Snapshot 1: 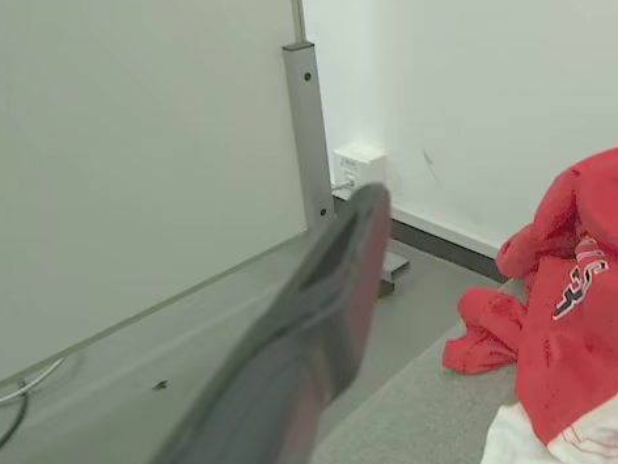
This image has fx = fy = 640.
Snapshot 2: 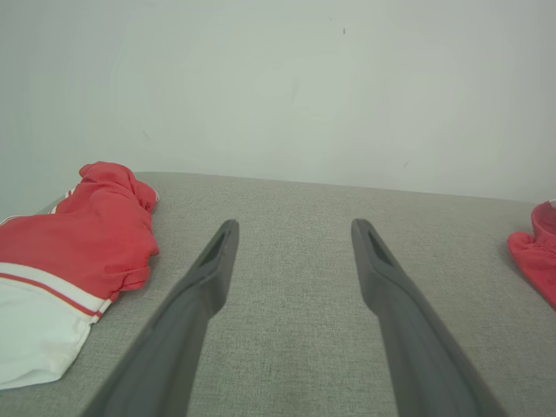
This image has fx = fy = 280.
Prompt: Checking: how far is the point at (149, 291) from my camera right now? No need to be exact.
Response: around 0.24 m

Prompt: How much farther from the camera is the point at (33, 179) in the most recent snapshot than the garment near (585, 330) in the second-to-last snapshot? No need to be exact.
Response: 0.38 m

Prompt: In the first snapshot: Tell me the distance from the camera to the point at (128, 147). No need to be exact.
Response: around 0.83 m

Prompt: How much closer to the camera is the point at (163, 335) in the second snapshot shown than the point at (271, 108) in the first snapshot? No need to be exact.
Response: 0.86 m

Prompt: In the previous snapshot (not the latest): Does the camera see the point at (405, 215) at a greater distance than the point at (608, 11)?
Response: yes

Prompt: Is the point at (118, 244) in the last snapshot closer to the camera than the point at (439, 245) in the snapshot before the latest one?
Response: yes

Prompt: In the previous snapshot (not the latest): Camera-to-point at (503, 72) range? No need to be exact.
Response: around 0.81 m

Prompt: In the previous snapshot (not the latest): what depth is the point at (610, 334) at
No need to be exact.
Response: around 0.27 m

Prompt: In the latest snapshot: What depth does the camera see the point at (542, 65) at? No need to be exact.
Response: around 0.51 m

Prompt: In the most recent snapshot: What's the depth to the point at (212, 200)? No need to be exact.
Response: around 0.38 m

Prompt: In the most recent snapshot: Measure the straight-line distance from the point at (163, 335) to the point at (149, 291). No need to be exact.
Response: around 0.20 m

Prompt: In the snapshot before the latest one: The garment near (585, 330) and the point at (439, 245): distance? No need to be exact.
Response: around 0.75 m

